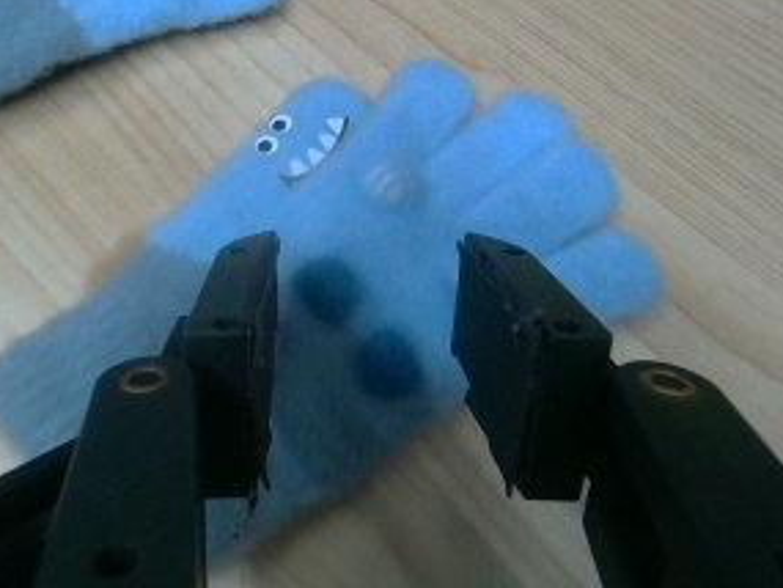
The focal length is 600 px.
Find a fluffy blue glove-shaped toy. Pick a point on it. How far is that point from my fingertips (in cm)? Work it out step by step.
Where the fingertips would meet: at (356, 292), depth ≈ 11.2 cm
Fluffy blue glove-shaped toy: at (369, 179), depth ≈ 12.0 cm
Forward = object depth - fingertip depth = 12.0 - 11.2 = 0.8 cm
Right of the fingertips ≈ 0.3 cm
Down from the fingertips ≈ -2.2 cm
Straight-line distance = √(forward² + right² + down²) = √(0.8² + 0.3² + (-2.2)²) = 2.4 cm
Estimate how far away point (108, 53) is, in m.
0.160
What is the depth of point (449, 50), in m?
0.157
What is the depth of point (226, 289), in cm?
8.2
